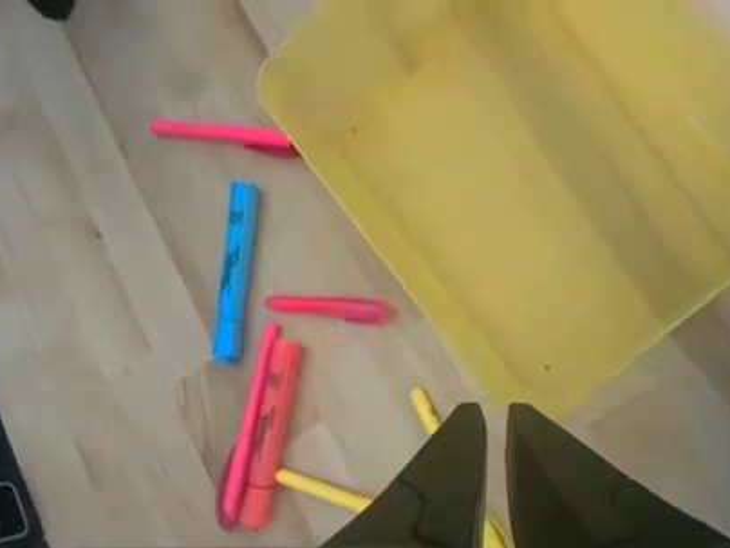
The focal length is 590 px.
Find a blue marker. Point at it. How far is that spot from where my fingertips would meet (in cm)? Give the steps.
Where the fingertips would meet: at (497, 428), depth: about 10.9 cm
Blue marker: at (243, 192), depth: about 38.5 cm
Forward = object depth - fingertip depth = 38.5 - 10.9 = 27.6 cm
Right of the fingertips: about -14.1 cm
Down from the fingertips: about -10.8 cm
Straight-line distance = sqrt(forward^2 + right^2 + down^2) = sqrt(27.6^2 + (-14.1)^2 + (-10.8)^2) = 32.8 cm
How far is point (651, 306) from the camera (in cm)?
32.2
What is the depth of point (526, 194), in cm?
34.7
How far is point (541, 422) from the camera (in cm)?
9.5
